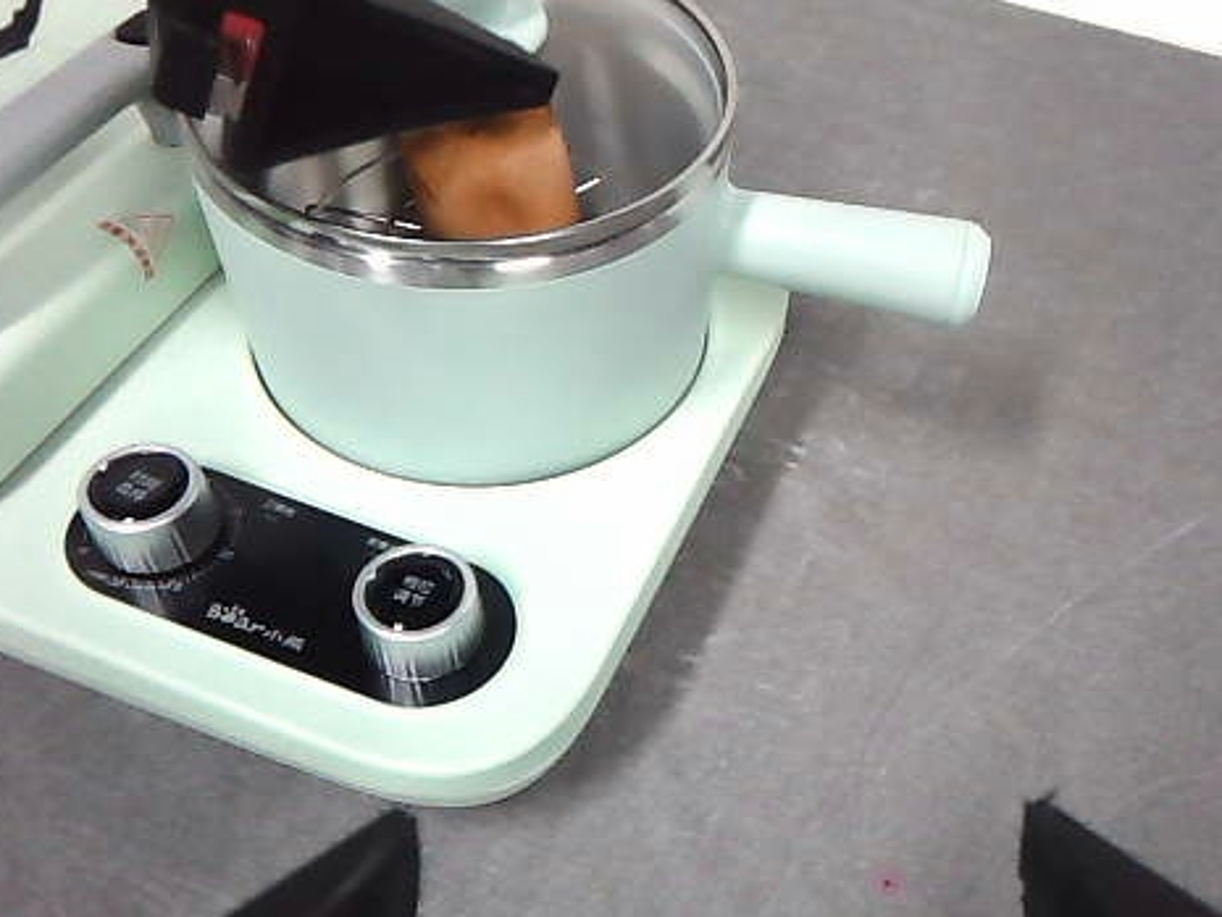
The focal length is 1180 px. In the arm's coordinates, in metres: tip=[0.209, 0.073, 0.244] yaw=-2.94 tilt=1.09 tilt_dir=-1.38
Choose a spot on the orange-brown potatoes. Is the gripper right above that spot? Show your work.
Orange-brown potatoes: at (495, 169)
Going straight down, the gripper lands: below the picture
Offset right in the picture ≈ -0.064 m
Offset up in the picture ≈ 0.248 m
Picture right, in the arm's axes = (cos(yaw), sin(yaw)) = (cos(-2.94), sin(-2.94)) = (-0.980, -0.200)
Picture up, in the arm's axes = (-sin(yaw), cos(yaw)) = (0.200, -0.980)
Move = offset right × picture right + offset up × picture up = -0.064 × (-0.980, -0.200) + 0.248 × (0.200, -0.980) = (0.112, -0.230) m
Goal = tip + move = (0.209, 0.073) + (0.112, -0.230) = (0.321, -0.157) m
Length of the move = √(0.112² + (-0.230)²) = 0.256 m
Lined up (within 0.02 m)? 0.256 ≥ 0.02, so no
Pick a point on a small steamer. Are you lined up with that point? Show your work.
Small steamer: at (474, 332)
Going straight down, the gripper lands: below the picture
Offset right in the picture ≈ -0.064 m
Offset up in the picture ≈ 0.192 m
Picture right, in the arm's axes = (cos(yaw), sin(yaw)) = (cos(-2.94), sin(-2.94)) = (-0.980, -0.200)
Picture up, in the arm's axes = (-sin(yaw), cos(yaw)) = (0.200, -0.980)
Move = offset right × picture right + offset up × picture up = -0.064 × (-0.980, -0.200) + 0.192 × (0.200, -0.980) = (0.101, -0.175) m
Goal = tip + move = (0.209, 0.073) + (0.101, -0.175) = (0.310, -0.102) m
Length of the move = √(0.101² + (-0.175)²) = 0.202 m
Lined up (within 0.02 m)? 0.202 ≥ 0.02, so no
